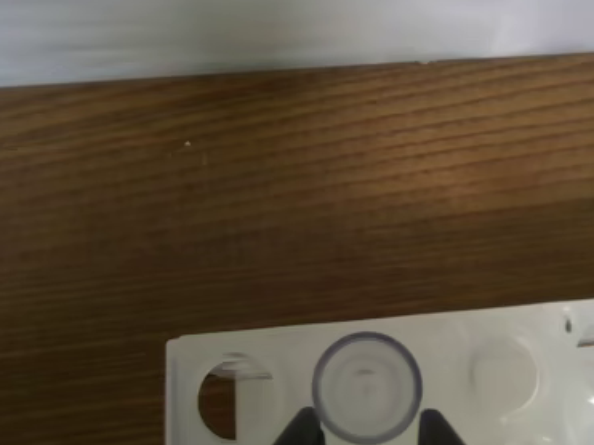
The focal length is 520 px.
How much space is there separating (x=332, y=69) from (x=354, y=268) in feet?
0.333

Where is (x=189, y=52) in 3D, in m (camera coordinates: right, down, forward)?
(-0.048, -0.079, 0.253)

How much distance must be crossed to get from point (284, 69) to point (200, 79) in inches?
1.57

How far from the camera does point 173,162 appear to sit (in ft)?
0.801

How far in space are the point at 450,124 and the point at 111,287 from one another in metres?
0.167

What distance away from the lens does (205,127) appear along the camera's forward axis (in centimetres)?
25.0

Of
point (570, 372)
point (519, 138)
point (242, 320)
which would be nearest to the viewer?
point (570, 372)

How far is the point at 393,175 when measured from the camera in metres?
0.233

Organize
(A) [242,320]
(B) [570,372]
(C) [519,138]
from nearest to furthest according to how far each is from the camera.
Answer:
1. (B) [570,372]
2. (A) [242,320]
3. (C) [519,138]

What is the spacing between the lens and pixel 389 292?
21.3 cm

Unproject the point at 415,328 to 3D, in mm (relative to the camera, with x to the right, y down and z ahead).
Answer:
(29, 26, 124)

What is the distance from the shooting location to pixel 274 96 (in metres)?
0.253

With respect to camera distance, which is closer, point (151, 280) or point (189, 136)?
point (151, 280)

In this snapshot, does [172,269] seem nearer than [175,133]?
Yes

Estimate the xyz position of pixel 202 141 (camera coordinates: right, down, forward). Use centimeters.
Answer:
(-4.2, -3.7, 24.7)

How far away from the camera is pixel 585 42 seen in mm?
247

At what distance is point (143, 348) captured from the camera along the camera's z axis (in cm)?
21.4

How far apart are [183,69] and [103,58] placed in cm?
3.5

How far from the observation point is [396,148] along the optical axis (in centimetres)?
23.8

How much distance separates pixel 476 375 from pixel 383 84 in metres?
0.168

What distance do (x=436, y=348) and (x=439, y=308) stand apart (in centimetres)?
9.0

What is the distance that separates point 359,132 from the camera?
24.3 centimetres

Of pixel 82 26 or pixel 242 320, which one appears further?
pixel 82 26
